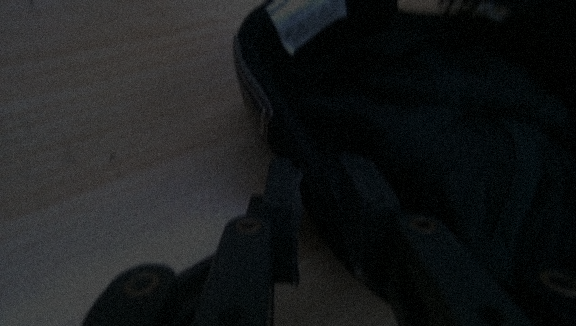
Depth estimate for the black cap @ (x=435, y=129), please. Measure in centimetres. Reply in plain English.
Roughly 10.8cm from the viewpoint.
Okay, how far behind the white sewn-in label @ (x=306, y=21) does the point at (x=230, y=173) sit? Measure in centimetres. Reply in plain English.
About 3.4cm.
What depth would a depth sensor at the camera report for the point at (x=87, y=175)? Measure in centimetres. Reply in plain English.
About 12.1cm from the camera.
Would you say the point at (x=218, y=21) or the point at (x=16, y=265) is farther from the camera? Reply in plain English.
Looks like the point at (x=218, y=21).
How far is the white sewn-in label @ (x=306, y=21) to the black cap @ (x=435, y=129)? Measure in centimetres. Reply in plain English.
Roughly 6.1cm in a straight line.
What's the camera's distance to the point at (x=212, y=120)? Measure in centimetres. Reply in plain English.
14.5cm from the camera.
